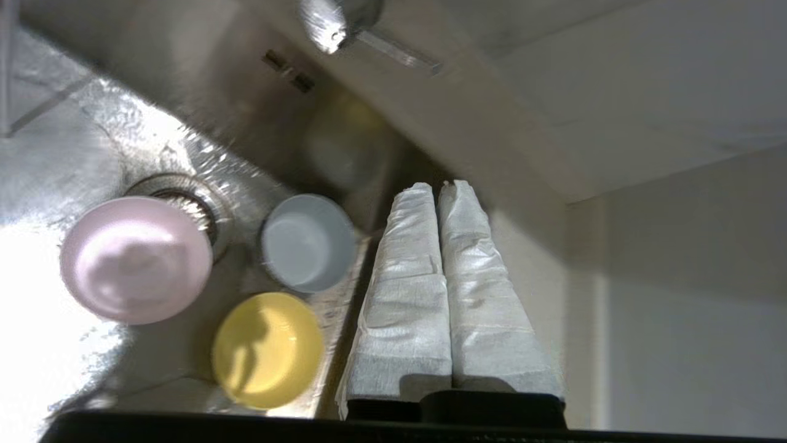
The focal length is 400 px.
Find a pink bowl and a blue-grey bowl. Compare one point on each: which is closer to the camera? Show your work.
Pink bowl: pixel (136, 258), depth ≈ 40.8 cm
Blue-grey bowl: pixel (307, 242), depth ≈ 54.0 cm
Depths: 40.8 < 54.0
Closer: pink bowl
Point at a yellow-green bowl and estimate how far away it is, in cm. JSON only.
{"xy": [268, 350], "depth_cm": 46.7}
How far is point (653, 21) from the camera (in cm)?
36.8
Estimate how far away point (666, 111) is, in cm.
44.6
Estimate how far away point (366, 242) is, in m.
0.59
